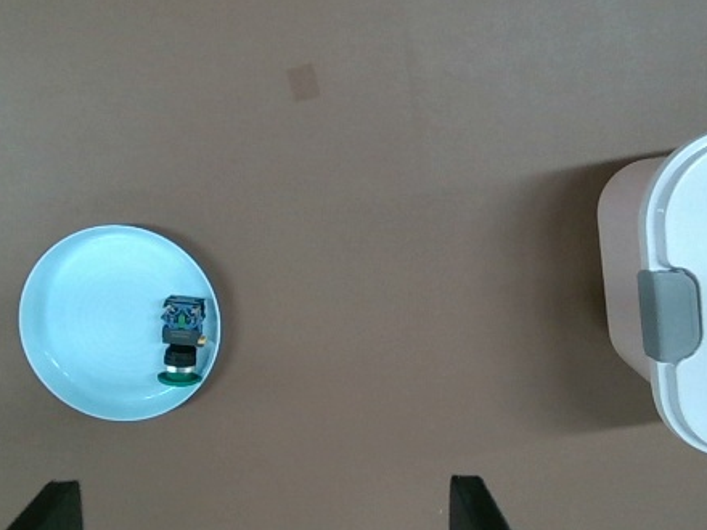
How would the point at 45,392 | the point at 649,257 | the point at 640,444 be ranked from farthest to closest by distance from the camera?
the point at 640,444 → the point at 45,392 → the point at 649,257

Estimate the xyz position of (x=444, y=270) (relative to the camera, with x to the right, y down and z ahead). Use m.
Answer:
(0.083, 0.005, 0.584)

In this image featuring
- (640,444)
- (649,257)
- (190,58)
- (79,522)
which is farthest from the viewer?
(640,444)

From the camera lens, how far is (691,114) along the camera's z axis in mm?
574

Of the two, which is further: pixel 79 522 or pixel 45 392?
pixel 45 392

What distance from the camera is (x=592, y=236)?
0.587 m

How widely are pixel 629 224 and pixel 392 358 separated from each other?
23.8cm

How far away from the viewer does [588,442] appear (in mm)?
620

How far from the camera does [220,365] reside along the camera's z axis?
586 mm

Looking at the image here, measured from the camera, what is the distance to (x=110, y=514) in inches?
23.79

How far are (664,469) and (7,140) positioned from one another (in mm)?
697

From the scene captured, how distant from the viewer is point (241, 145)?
1.815 ft

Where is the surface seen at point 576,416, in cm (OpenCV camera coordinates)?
(21.3, 14.6, 61.5)

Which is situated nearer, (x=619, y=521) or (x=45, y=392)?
(x=45, y=392)

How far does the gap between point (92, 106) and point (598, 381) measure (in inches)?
21.07

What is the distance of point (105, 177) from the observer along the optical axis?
0.550 meters

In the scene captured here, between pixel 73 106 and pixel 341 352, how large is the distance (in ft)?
1.091

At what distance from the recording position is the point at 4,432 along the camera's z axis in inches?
23.00

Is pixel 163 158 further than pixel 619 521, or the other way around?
pixel 619 521

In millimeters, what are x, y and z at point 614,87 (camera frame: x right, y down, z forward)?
(231, -158, 566)

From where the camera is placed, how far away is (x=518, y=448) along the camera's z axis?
61.7 cm

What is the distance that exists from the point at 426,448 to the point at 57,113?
466 millimetres

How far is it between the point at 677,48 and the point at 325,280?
37.3 cm
